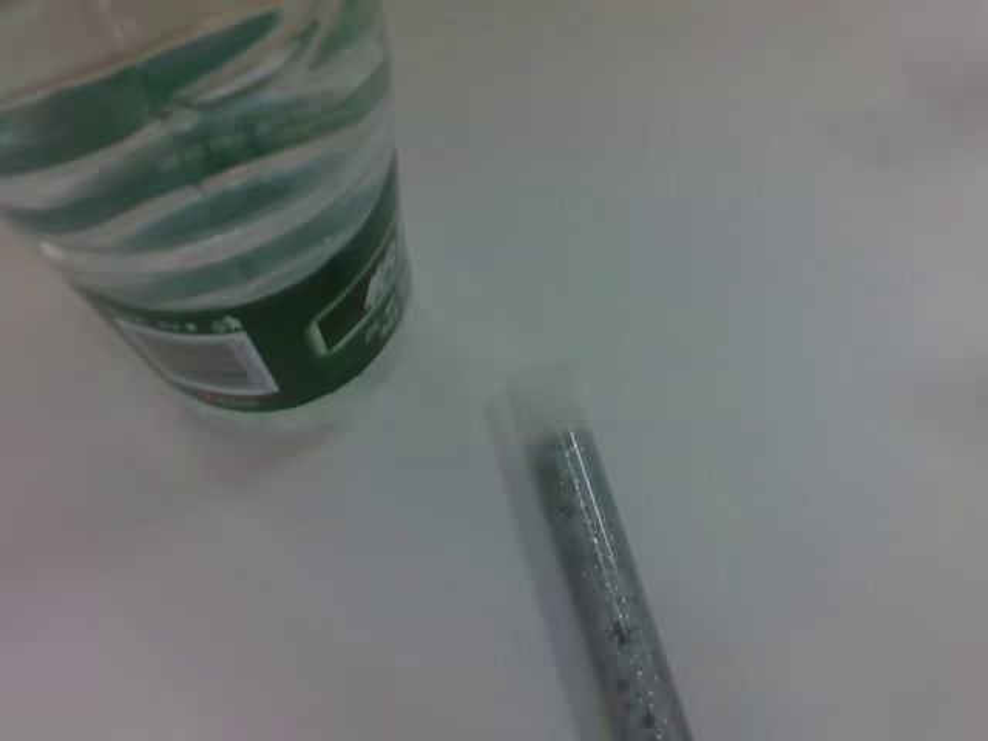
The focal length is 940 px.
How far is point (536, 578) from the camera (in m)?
0.204
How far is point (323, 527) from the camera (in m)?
0.207
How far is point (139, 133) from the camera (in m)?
0.109
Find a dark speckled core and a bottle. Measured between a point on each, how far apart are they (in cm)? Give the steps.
Dark speckled core: pixel (581, 510), depth ~ 20.8 cm
Bottle: pixel (196, 147), depth ~ 11.3 cm
Gap across the image ~ 8.0 cm
Depth gap = 20.8 - 11.3 = 9.5 cm
Distance = sqrt(gap across the image**2 + depth gap**2) = sqrt(8.0**2 + 9.5**2) = 12.4 cm
